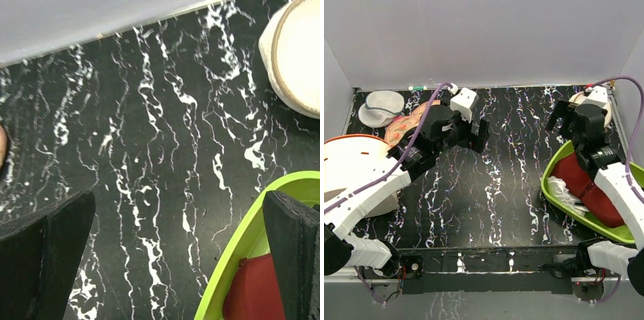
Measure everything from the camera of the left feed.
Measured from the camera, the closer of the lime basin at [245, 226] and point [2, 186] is the lime basin at [245, 226].
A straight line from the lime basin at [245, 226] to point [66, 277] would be 20.7 centimetres long.
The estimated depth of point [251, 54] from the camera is 43.8 centimetres.
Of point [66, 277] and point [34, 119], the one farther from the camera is point [34, 119].
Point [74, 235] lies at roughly 12.7 centimetres from the camera.
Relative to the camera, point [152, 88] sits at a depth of 47.5 centimetres.
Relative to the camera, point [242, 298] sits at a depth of 28.0 centimetres.
